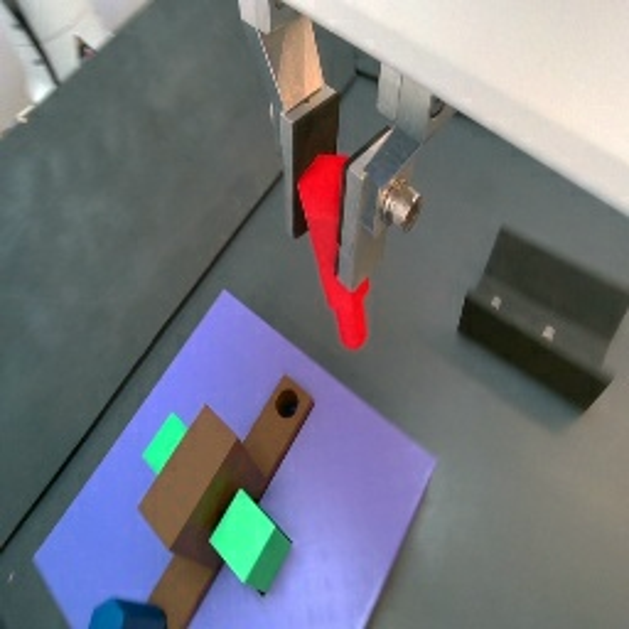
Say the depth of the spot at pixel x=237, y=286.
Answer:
I'd estimate 45.8 centimetres.
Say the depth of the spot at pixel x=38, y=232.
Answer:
I'd estimate 38.0 centimetres.
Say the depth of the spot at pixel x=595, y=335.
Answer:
I'd estimate 35.5 centimetres.
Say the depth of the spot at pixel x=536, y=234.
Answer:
I'd estimate 42.0 centimetres.
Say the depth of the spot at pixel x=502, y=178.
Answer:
I'd estimate 45.9 centimetres.
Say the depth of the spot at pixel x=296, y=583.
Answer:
I'd estimate 27.0 centimetres.
